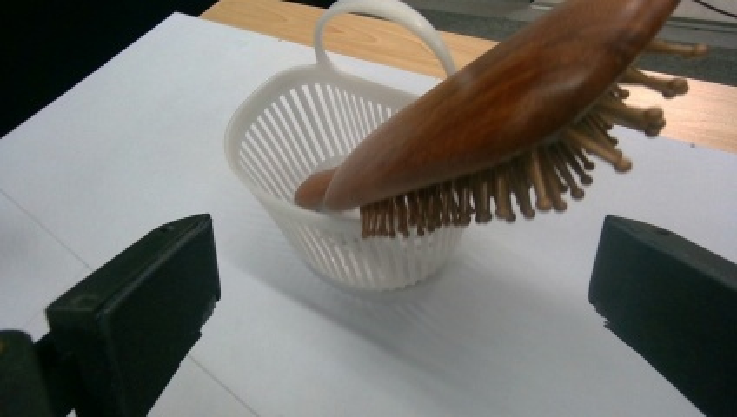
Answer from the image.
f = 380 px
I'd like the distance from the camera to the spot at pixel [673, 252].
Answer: 7.2 cm from the camera.
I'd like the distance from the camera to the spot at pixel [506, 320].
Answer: 21.8 cm from the camera.
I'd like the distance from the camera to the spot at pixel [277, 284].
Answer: 25.7 cm from the camera.
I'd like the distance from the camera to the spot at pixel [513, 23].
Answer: 134.8 cm from the camera.
